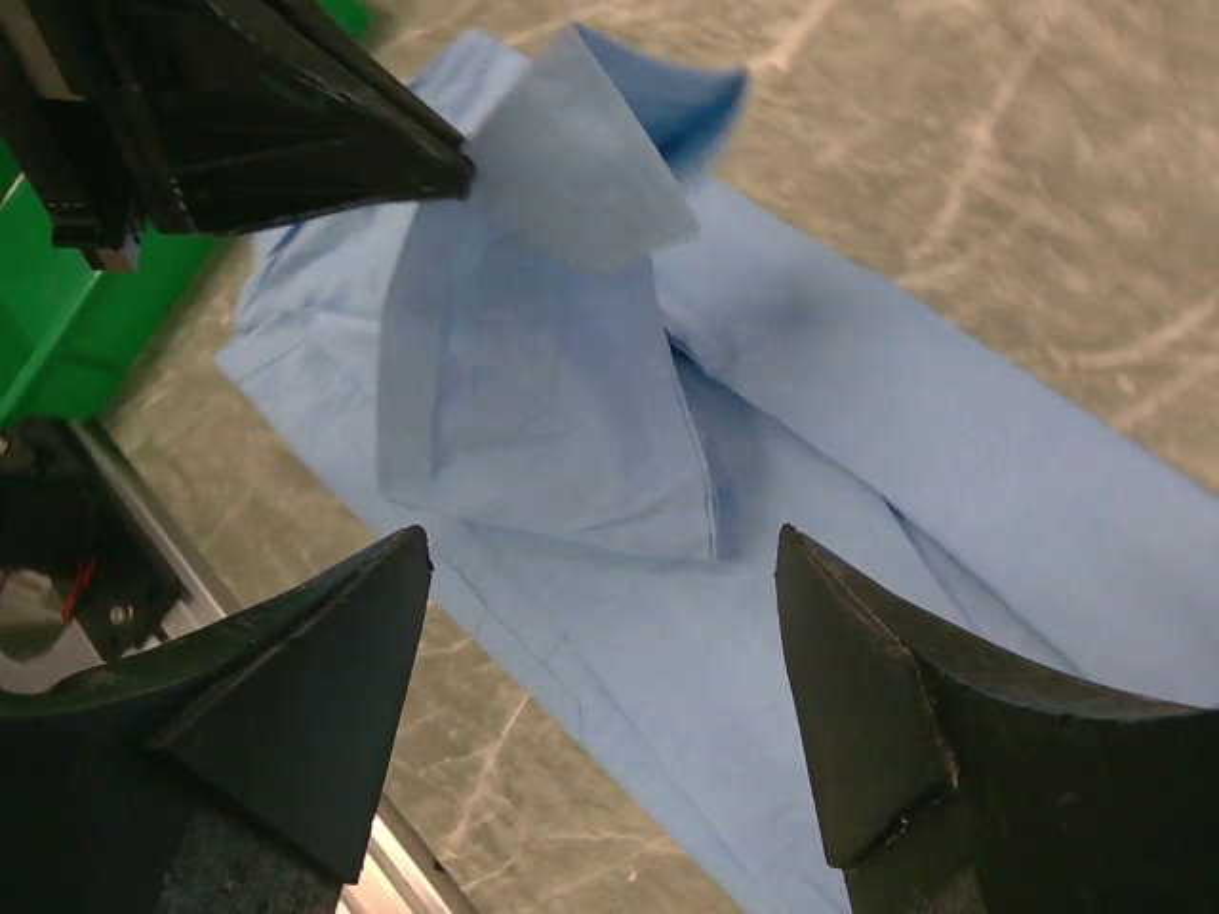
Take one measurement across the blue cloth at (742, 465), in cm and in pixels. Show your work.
Physical span ≈ 26.8 cm
Edges: (524, 683), (912, 298)
Span in the image = sqrt((912 - 524)^2 + (683 - 298)^2) = 547 px
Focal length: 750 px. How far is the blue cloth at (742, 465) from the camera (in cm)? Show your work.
Distance = focal length * physical span / span in the image = 750 * 26.8 / 547 = 36.7 cm
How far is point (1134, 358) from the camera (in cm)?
31.9
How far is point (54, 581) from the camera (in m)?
0.490
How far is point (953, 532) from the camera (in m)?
0.329
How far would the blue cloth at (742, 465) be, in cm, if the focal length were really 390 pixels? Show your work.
Distance = focal length * physical span / span in the image = 390 * 26.8 / 547 = 19.1 cm
